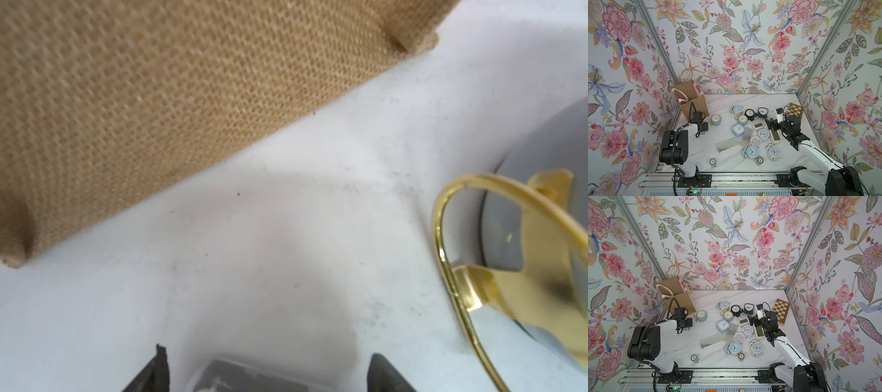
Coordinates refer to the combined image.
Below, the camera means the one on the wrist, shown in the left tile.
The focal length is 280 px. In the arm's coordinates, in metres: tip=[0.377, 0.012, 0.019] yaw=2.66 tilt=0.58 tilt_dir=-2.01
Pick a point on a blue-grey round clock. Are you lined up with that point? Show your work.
Blue-grey round clock: pixel (585, 187)
Spot straight below the gripper: (270, 371)
Offset right in the picture ~ 0.076 m
Offset up in the picture ~ 0.052 m
Picture right, in the arm's axes = (cos(yaw), sin(yaw)) = (cos(2.66), sin(2.66)) = (-0.886, 0.463)
Picture up, in the arm's axes = (-sin(yaw), cos(yaw)) = (-0.463, -0.886)
Move = offset right * picture right + offset up * picture up = 0.076 * (-0.886, 0.463) + 0.052 * (-0.463, -0.886) = (-0.091, -0.011) m
New position = tip + move = (0.377, 0.012) + (-0.091, -0.011) = (0.286, 0.001) m
Length of the move = sqrt((-0.091)**2 + (-0.011)**2) = 0.092 m
Lined up (within 0.02 m)? 0.092 >= 0.02, so no
